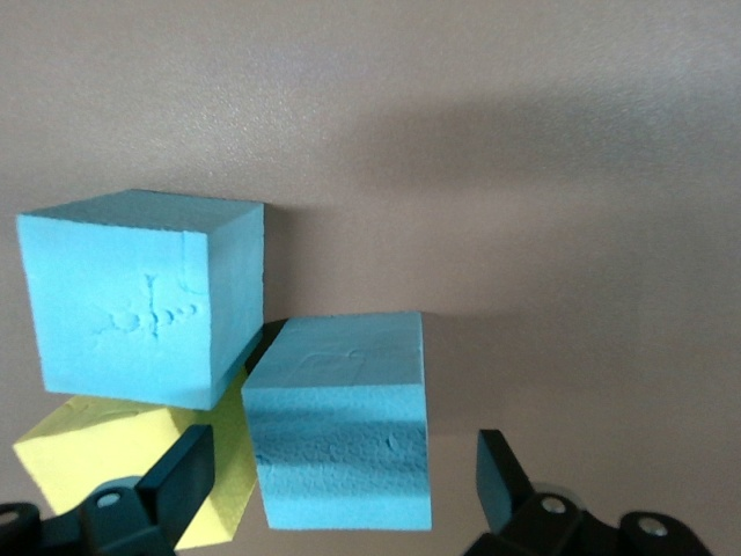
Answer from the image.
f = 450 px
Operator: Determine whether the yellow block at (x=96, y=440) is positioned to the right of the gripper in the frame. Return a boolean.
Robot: false
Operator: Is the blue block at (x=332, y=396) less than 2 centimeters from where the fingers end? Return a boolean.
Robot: false
